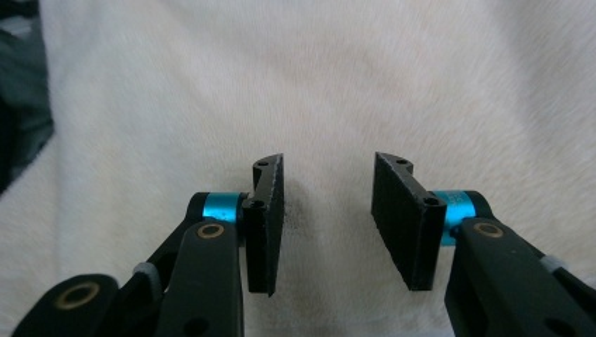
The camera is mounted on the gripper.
**Question:** quick q: pixel (146, 246) under 30 cm from the cam? Reply YES or NO.
**Answer:** YES.

**Question:** Give me the range from the camera to pixel (546, 111).
**Answer:** 13.6 cm.

**Question:** From pixel (61, 223), how far is pixel (562, 176)?
**Answer:** 23.6 cm.

**Question:** Say the depth of pixel (231, 59).
**Answer:** 17.0 cm.

